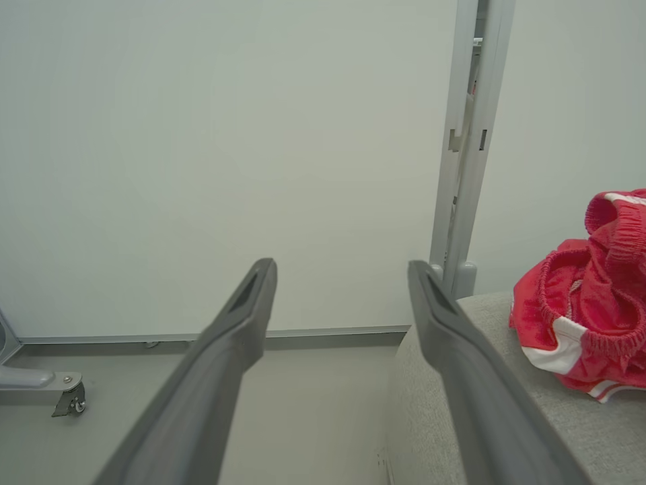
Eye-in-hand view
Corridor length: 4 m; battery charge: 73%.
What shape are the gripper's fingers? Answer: They are long and narrow with rounded tips.
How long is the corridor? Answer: The corridor is 4 m long.
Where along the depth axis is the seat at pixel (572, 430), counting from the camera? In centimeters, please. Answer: 22.7 cm
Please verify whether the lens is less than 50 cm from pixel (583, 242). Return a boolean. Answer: true
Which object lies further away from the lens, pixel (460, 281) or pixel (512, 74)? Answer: pixel (460, 281)
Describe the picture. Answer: Two grey gripper fingers point toward pale panels above a grey floor, with a crumpled red and white garment on a grey upholstered surface at the right and a caster wheel at the lower left.
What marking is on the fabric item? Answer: It has white stripes or bands on it.
